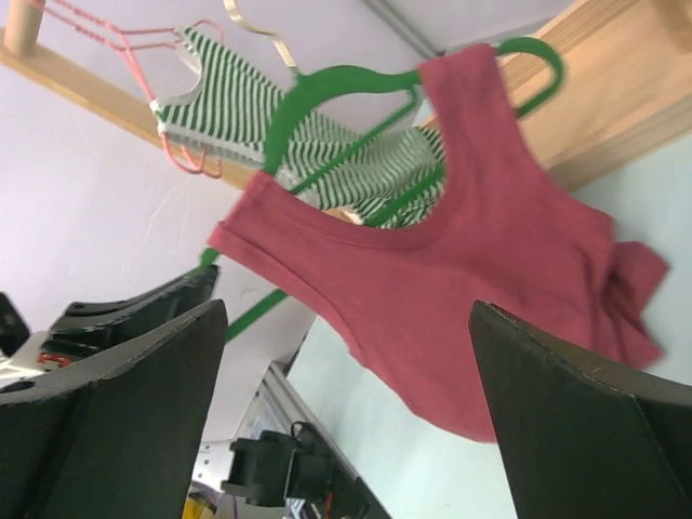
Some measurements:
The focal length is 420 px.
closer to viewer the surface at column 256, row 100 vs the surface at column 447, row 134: The surface at column 447, row 134
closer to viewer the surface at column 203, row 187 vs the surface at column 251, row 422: The surface at column 203, row 187
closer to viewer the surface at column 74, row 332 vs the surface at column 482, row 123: The surface at column 74, row 332
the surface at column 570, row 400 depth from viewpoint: 0.083 m
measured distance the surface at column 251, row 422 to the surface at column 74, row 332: 0.626 m
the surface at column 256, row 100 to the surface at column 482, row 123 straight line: 0.306 m
